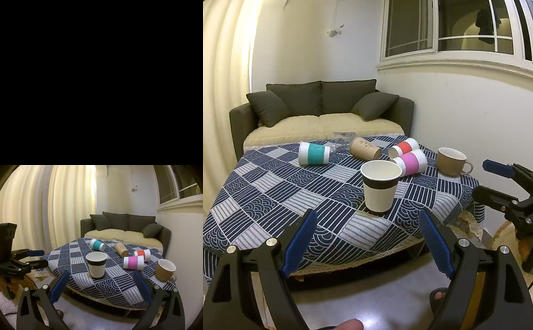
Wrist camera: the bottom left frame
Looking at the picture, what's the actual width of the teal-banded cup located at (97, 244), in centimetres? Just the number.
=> 6.7
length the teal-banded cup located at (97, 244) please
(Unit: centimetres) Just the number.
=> 10.9
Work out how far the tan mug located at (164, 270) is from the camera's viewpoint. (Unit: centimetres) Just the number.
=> 22.0
